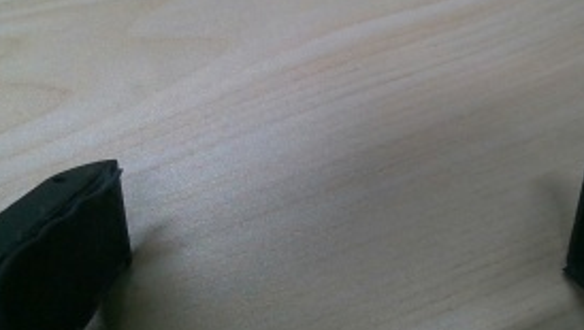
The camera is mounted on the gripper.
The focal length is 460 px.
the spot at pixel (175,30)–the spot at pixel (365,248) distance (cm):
8
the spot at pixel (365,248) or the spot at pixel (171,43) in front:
spot at pixel (365,248)
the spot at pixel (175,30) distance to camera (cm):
13
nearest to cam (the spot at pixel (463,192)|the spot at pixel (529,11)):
spot at pixel (463,192)
